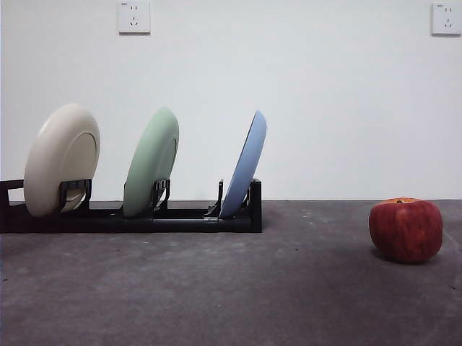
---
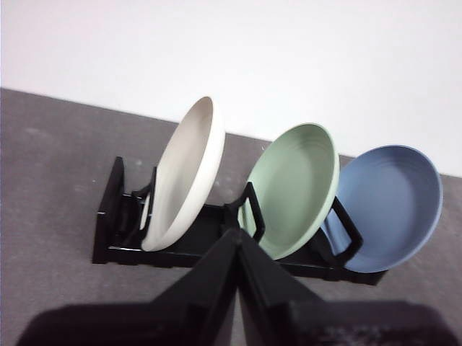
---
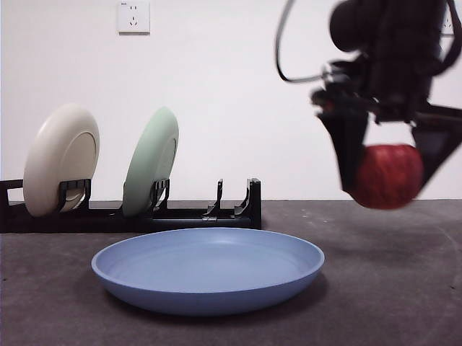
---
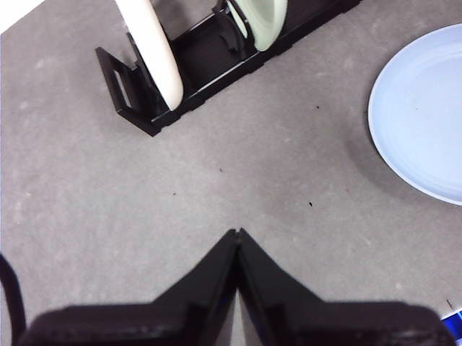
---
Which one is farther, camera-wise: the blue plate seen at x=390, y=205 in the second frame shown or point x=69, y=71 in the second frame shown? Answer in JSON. {"answer": "point x=69, y=71 in the second frame shown"}
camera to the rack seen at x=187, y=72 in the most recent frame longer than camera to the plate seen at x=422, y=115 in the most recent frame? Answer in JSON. {"answer": true}
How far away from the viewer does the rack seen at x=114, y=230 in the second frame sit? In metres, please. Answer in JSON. {"answer_m": 0.418}
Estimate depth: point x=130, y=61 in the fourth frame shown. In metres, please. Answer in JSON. {"answer_m": 0.543}
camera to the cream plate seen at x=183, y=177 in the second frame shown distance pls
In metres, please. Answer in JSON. {"answer_m": 0.423}
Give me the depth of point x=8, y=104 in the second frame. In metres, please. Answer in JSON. {"answer_m": 0.621}
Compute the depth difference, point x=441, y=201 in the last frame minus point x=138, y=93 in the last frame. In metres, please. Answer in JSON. {"answer_m": -0.146}
